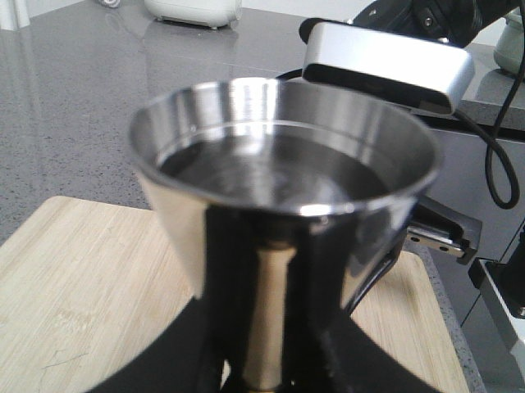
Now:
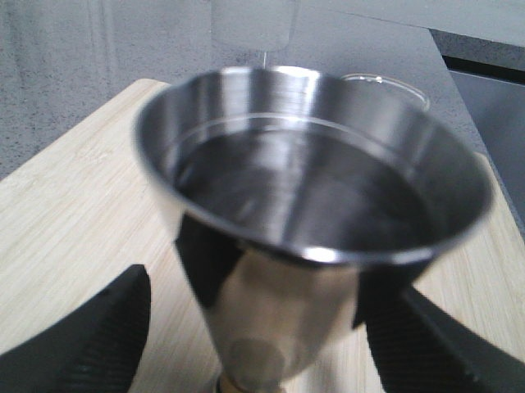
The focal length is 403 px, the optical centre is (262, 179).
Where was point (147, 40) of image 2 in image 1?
[66, 130]
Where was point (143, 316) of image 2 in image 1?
on the gripper
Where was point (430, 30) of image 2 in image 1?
hidden
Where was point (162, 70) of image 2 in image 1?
[82, 169]
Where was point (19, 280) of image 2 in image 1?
out of view
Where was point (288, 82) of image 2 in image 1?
moved
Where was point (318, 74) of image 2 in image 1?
moved
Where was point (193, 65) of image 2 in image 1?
[117, 159]
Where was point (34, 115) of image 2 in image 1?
out of view
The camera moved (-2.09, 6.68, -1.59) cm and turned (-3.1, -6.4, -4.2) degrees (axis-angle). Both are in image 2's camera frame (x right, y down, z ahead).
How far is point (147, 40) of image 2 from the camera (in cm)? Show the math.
Same point in image 1: (66, 130)
Lens distortion: small
With the camera's turn undone = (66, 130) rotated by (3.1, 6.4, 4.2) degrees = (122, 98)
Parallax in y = 98 - 40 = 58 px
Pixels from centre = 98 - 179 = -81 px
Depth = (focal length * move down - pixels from centre * move ahead) / parallax = (403 * 6.68 - (-81) * (-1.59)) / 58 = (2692.04 - 128.79) / 58 = 2563.25 / 58 = 44.2 cm
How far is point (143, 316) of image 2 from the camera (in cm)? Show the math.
Same point in image 1: it moves with the camera, so can't triangulate
Estimated depth ~ 10.5 cm
